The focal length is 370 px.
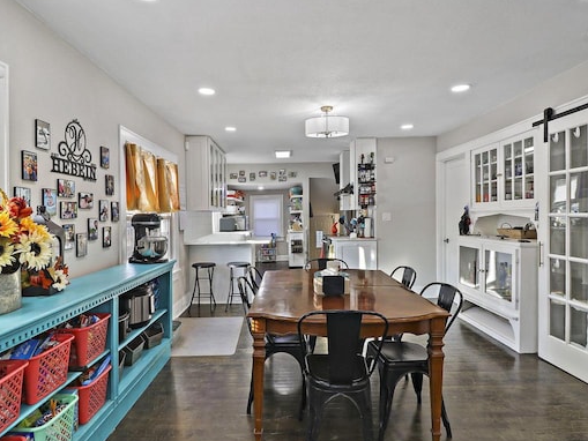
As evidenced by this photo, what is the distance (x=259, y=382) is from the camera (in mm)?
2167

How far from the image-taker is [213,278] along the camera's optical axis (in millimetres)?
5545

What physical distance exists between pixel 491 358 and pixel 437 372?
169cm

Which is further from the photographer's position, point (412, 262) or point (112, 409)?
point (412, 262)

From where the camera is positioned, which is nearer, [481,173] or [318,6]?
[318,6]

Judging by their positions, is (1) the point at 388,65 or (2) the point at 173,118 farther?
(2) the point at 173,118

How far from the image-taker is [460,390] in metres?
2.79

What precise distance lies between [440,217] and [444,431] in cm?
376

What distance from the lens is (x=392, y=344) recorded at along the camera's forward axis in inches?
98.0

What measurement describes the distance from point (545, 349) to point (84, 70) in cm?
451

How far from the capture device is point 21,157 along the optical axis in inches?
82.4

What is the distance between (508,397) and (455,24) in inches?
102

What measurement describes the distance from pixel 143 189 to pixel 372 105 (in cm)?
256

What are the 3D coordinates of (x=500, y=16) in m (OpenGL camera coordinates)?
(1.24, 1.23, -2.23)

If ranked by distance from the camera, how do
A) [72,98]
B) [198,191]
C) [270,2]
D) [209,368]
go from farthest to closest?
1. [198,191]
2. [209,368]
3. [72,98]
4. [270,2]

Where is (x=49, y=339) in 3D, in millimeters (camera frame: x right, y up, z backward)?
(-1207, -589, -1815)

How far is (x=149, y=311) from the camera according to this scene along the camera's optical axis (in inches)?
115

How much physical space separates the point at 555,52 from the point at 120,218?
375 centimetres

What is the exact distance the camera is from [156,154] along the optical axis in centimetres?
426

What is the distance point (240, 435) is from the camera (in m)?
2.23

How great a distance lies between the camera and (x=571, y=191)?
3089mm

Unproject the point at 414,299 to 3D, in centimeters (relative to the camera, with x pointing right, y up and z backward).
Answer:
(81, -54, -249)

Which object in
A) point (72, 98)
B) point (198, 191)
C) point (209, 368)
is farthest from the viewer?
point (198, 191)
